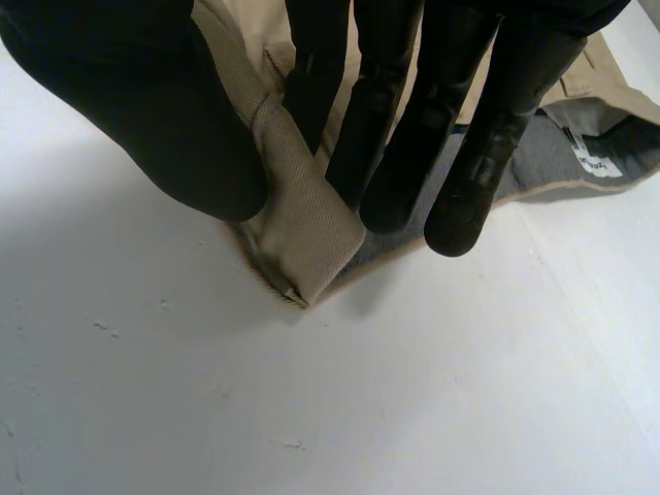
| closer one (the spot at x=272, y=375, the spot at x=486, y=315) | spot at x=272, y=375 |
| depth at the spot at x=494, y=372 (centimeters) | 17 |
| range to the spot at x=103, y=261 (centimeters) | 13 |
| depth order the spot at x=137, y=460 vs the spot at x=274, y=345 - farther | spot at x=274, y=345 |
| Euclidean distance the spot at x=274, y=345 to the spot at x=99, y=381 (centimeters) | 5 |
